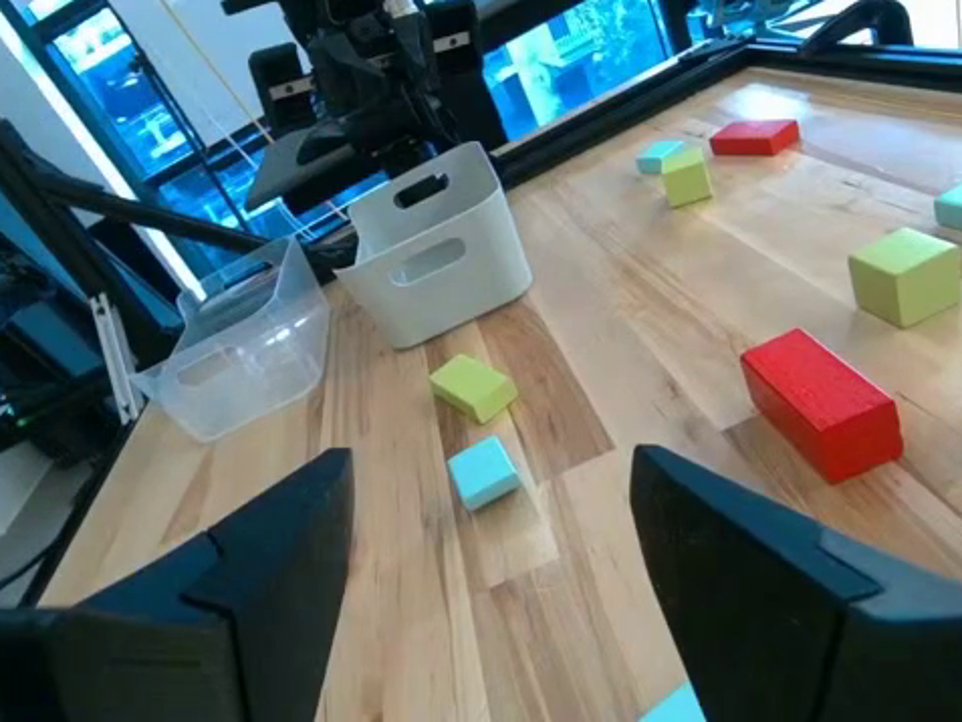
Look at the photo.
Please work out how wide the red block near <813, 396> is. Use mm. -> 39
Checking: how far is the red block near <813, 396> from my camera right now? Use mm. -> 257
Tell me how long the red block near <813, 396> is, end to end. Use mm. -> 66
